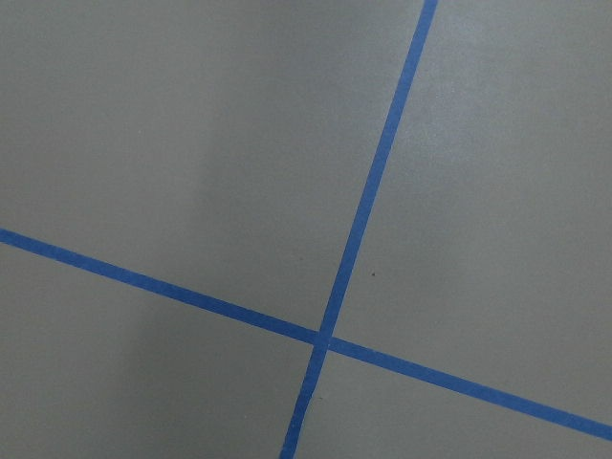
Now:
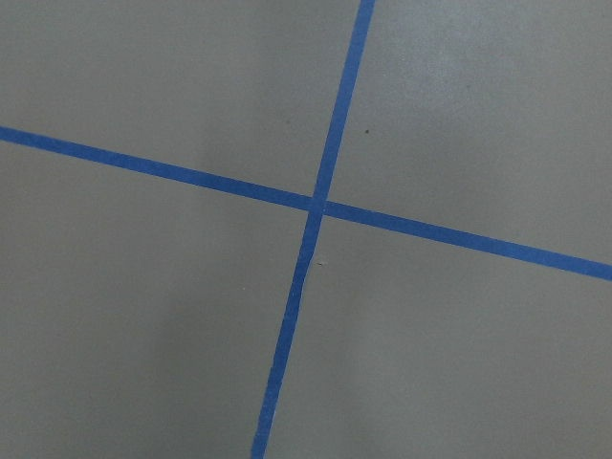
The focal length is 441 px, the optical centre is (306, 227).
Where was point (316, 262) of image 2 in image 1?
[317, 396]
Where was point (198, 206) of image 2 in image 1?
[207, 331]
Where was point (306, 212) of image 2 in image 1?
[311, 346]
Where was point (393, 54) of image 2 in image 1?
[402, 205]
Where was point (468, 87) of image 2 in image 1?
[468, 241]
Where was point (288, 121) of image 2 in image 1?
[301, 257]
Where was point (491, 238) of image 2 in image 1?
[484, 385]
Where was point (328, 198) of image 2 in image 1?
[333, 334]
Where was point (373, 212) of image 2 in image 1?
[375, 351]
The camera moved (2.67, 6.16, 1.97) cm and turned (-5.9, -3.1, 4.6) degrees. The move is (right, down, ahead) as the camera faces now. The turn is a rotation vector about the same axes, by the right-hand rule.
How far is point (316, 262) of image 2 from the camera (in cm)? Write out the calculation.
Same point in image 1: (317, 396)
Lens distortion: small
Corrected for the turn = (317, 396) rotated by (5.9, 3.1, -4.6) degrees = (352, 344)
Disparity in y = 344 − 262 = 82 px
Pixels from centre = 344 − 227 = 117 px
Depth = (focal length × move down − pixels from centre × move ahead) / disparity = (441 × 6.16 − 117 × 1.97) / 82 = (2716.56 − 230.49) / 82 = 2486.07 / 82 = 30.3 cm
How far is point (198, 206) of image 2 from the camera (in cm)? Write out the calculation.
Same point in image 1: (207, 331)
Lens distortion: small
Corrected for the turn = (207, 331) rotated by (5.9, 3.1, -4.6) degrees = (240, 290)
Disparity in y = 290 − 206 = 84 px
Pixels from centre = 290 − 227 = 63 px
Depth = (focal length × move down − pixels from centre × move ahead) / disparity = (441 × 6.16 − 63 × 1.97) / 84 = (2716.56 − 124.11) / 84 = 2592.45 / 84 = 30.9 cm
